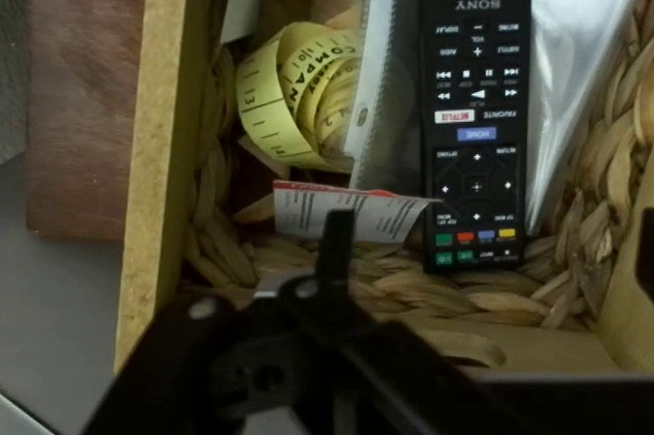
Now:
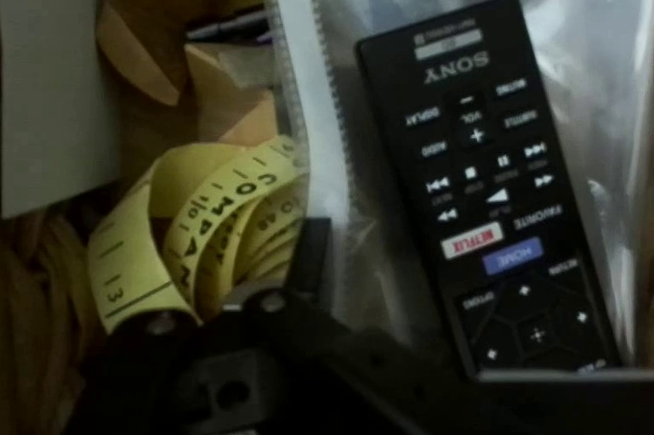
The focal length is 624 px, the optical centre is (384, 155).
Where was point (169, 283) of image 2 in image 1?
[282, 98]
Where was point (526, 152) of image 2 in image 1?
[505, 71]
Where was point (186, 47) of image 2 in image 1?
out of view
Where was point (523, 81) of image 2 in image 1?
[517, 25]
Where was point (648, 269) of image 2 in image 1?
[576, 171]
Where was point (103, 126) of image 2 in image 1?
out of view
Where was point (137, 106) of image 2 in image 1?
out of view
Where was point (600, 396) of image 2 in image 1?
on the gripper
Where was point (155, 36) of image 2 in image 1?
out of view
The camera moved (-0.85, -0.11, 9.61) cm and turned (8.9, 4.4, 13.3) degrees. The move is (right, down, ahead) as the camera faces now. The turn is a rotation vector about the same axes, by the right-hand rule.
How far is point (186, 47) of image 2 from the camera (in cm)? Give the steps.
In image 1: out of view, so can't triangulate
Depth by eye ≈ 16.4 cm
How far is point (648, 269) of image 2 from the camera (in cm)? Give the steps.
In image 1: (576, 171)
Lens distortion: small
With the camera's turn undone = (576, 171) rotated by (-8.9, -4.4, -13.3) degrees = (536, 228)
Shift in x = 536 − 648 = -112 px
Pixels from centre = 536 − 384 = 152 px
Depth = (focal length × move right − pixels from centre × move ahead) ÷ shift = (624 × (-0.85) − 152 × 9.61) ÷ (-112) = (-530.4 − 1460.72) ÷ (-112) = -1991.12 ÷ (-112) = 17.8 cm
